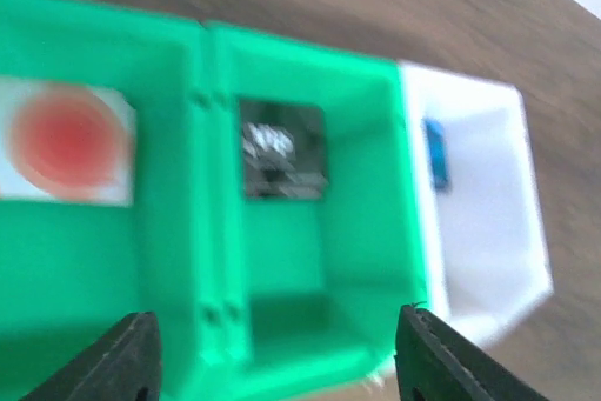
- lens-to-dark card at pixel (281,148) distance: 28.0 centimeters
- tool tip to the red-and-white card at pixel (25,136): 17.7 centimeters
